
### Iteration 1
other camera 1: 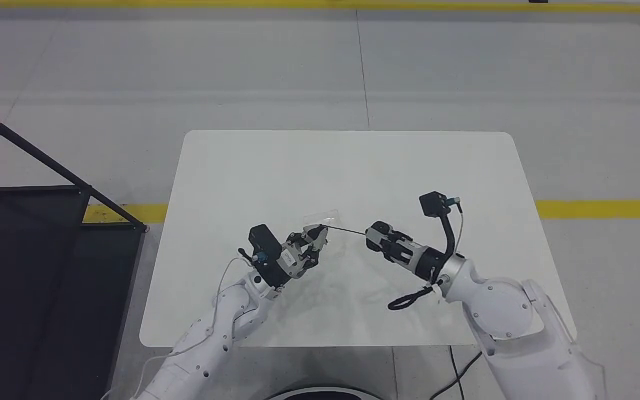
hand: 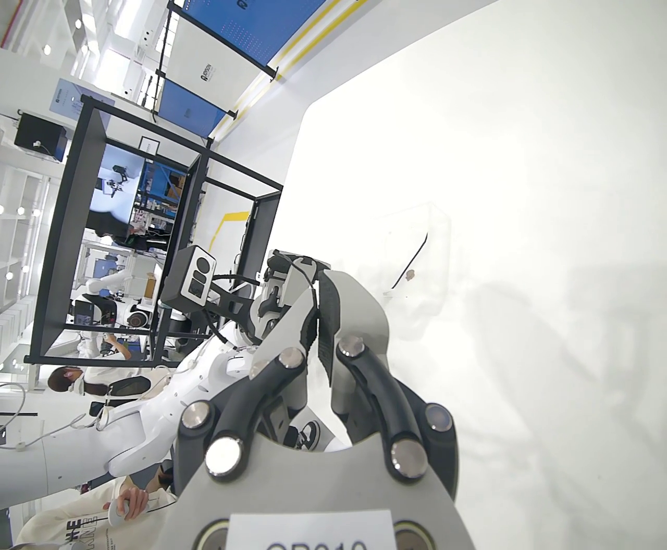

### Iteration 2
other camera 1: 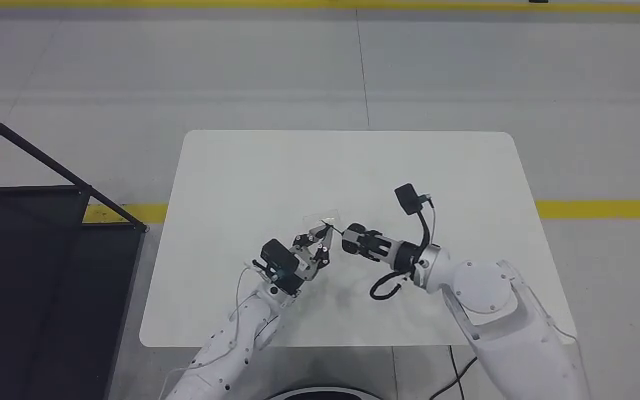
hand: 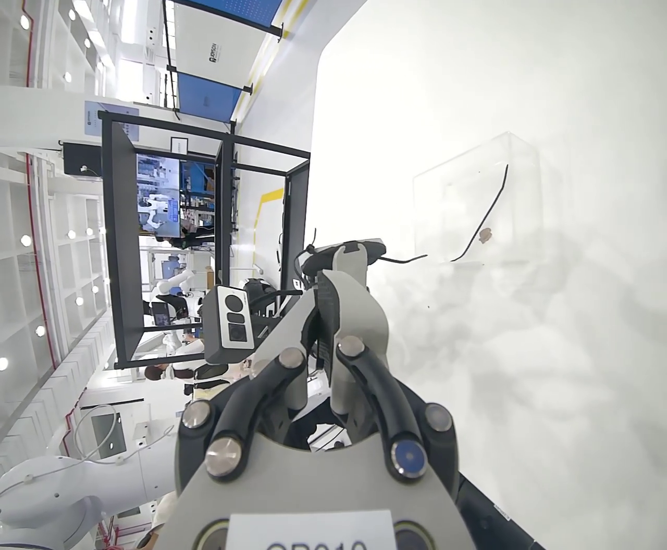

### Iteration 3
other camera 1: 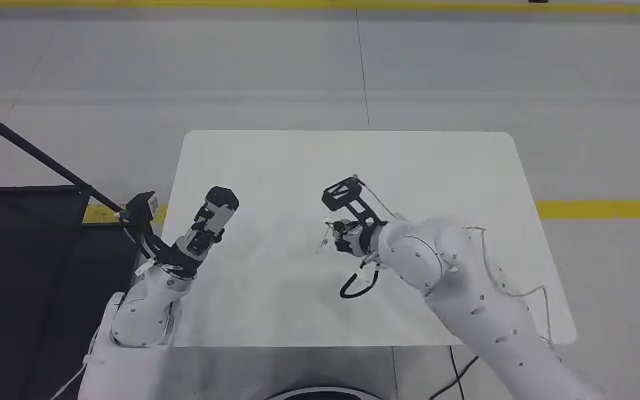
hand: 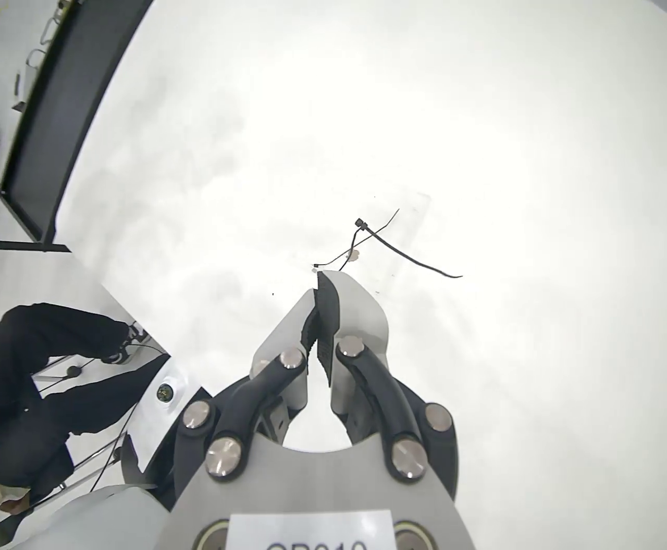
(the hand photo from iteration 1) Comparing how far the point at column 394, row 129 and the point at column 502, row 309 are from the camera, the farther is the point at column 394, row 129.
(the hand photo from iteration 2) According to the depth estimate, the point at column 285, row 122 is 2367 mm from the camera.
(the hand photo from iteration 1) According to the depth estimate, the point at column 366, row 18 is 1683 mm from the camera.
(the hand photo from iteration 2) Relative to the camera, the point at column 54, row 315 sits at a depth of 3073 mm.
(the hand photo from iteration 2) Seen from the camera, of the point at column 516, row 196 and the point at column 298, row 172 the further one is the point at column 298, row 172.
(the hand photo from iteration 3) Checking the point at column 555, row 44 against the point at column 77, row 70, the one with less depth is the point at column 555, row 44.
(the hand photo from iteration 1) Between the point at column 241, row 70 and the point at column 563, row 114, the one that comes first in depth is the point at column 563, row 114.
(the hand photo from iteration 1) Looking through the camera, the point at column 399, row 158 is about 357 mm away.
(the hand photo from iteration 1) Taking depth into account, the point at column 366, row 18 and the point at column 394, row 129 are 2097 mm apart.
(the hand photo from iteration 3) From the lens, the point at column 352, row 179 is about 253 mm away.
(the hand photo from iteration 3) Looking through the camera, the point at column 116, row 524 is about 310 mm away.
